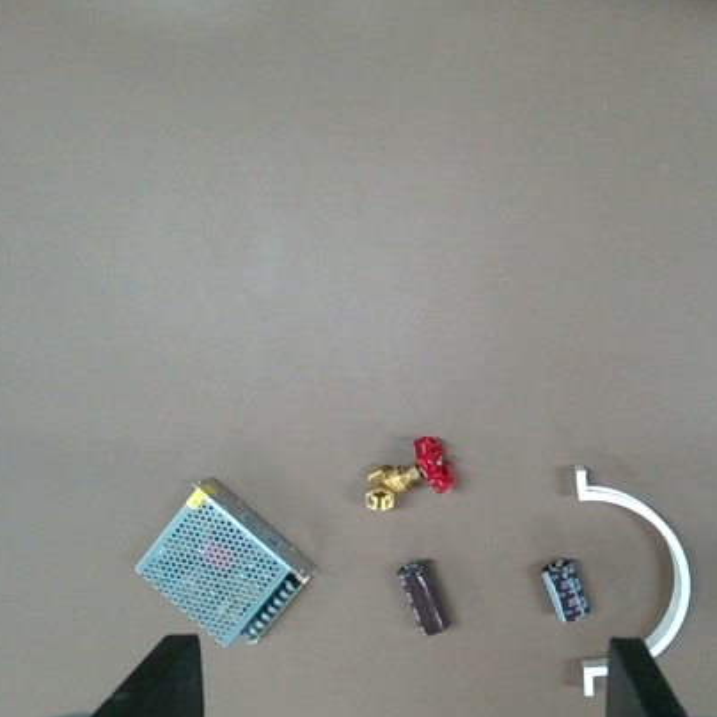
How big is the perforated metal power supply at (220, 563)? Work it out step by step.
Physical size: about 12.3 cm
Edge pixels: (173, 522), (277, 613)
Apparent size = sqrt((277 - 173)^2 + (613 - 522)^2) = 138 px
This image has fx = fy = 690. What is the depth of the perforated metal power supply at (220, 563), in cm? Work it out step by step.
Depth = focal length * physical size / apparent size = 690 * 12.3 / 138 = 61.5 cm
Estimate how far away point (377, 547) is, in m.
0.628
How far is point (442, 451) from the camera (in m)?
0.613
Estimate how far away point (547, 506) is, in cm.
60.9
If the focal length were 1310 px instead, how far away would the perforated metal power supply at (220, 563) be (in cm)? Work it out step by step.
Depth = focal length * physical size / apparent size = 1310 * 12.3 / 138 = 116.8 cm
